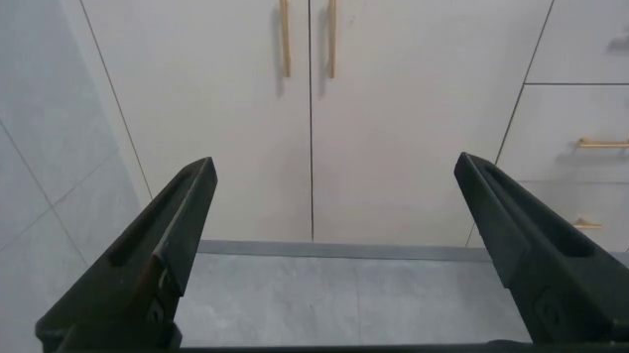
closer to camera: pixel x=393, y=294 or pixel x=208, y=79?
Pixel x=208, y=79
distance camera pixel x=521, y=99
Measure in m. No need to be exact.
0.65 metres
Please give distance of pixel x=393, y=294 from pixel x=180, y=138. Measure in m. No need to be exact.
0.69 metres
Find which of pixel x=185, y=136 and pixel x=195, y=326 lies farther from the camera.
Pixel x=195, y=326
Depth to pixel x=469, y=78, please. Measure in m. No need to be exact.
0.63 metres
